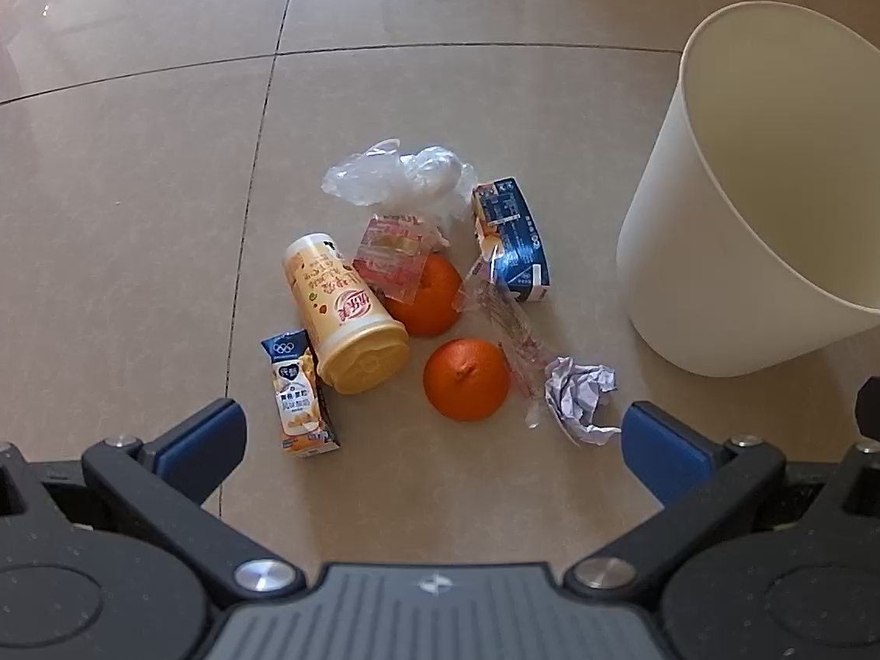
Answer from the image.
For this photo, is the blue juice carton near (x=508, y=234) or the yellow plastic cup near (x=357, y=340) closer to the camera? The yellow plastic cup.
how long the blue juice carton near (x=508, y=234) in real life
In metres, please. 0.115 metres.
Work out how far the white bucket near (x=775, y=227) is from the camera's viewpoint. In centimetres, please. 49.0 centimetres.
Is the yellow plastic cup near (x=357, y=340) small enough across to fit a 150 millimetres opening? Yes.
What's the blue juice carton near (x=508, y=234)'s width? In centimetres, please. 5.5 centimetres.
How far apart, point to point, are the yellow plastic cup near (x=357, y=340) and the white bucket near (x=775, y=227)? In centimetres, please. 40.1 centimetres.
